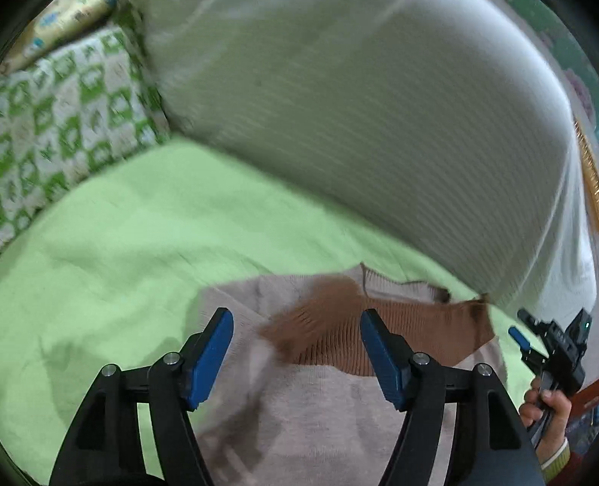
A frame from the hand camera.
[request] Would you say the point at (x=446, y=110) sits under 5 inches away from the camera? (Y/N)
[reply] N
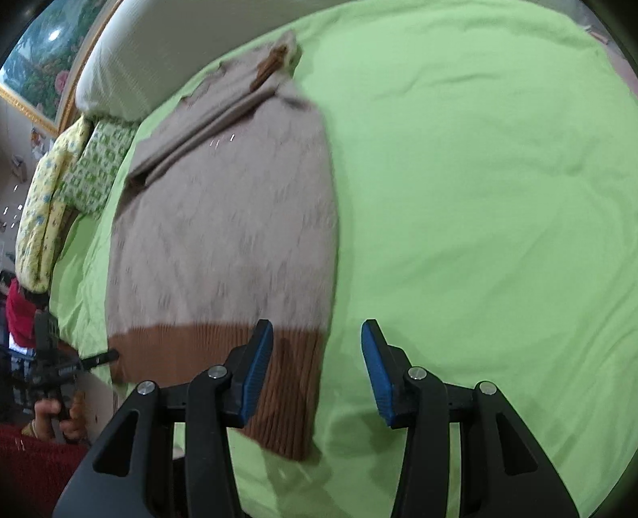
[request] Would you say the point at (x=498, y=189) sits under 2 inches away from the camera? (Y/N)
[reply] N
